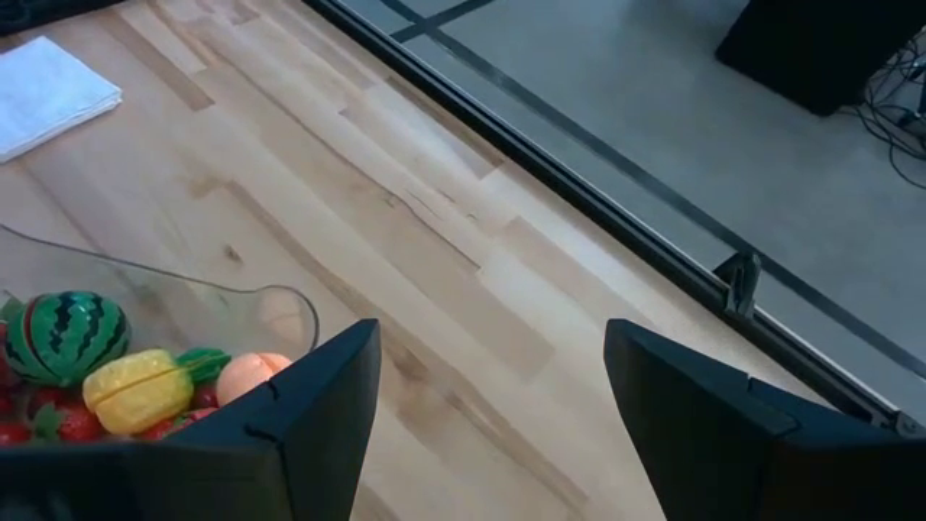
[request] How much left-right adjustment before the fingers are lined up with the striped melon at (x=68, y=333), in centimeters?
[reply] left: 24.8 cm
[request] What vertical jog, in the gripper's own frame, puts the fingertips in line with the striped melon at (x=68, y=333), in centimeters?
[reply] down: 8.5 cm
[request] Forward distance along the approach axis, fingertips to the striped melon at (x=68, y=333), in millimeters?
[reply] 152 mm
